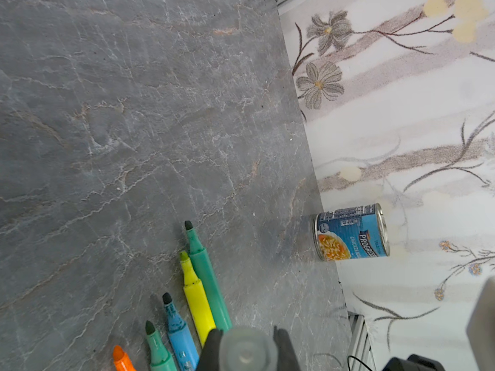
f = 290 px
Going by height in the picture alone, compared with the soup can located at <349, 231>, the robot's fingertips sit lower.
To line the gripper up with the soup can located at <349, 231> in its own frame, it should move 6.7 inches to the right and 7.7 inches down.
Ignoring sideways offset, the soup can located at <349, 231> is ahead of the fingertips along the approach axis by 12.8 inches.
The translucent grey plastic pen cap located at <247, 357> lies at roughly 2.8 inches from the camera.
